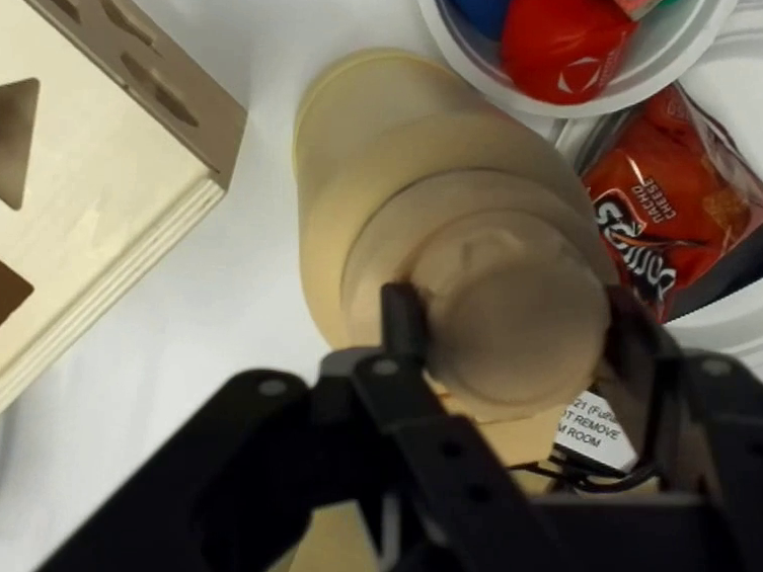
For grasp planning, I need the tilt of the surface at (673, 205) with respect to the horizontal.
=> 4°.
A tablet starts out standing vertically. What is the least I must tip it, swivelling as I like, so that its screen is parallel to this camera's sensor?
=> 65°.
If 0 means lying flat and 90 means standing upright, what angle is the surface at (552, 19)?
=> 40°.
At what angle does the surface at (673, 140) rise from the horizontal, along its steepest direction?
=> 42°.
